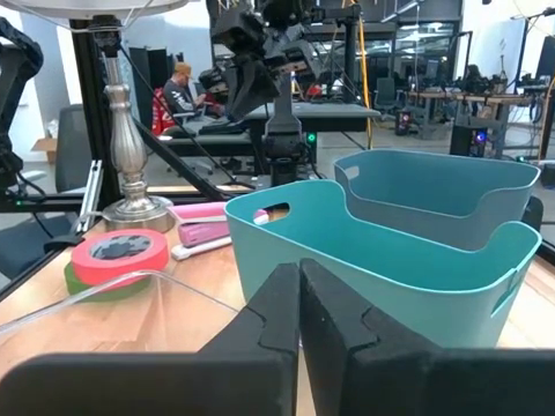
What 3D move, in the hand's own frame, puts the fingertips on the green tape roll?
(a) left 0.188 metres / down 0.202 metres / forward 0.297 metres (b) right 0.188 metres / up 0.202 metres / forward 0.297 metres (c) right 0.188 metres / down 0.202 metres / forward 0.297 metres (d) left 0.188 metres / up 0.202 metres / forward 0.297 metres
(a)
